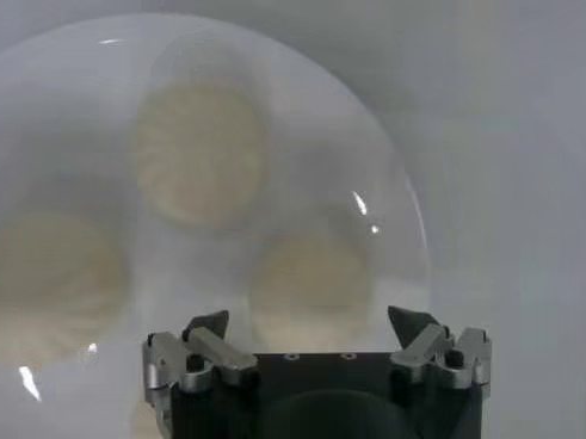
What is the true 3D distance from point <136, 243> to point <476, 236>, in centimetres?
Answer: around 24.5 cm
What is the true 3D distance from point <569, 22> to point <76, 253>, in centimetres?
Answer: around 40.4 cm
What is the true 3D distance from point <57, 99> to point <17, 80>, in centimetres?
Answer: around 1.9 cm
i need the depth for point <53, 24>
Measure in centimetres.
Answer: around 22.0 cm
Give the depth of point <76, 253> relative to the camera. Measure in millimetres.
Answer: around 221 mm
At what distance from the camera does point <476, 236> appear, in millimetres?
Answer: around 303 mm
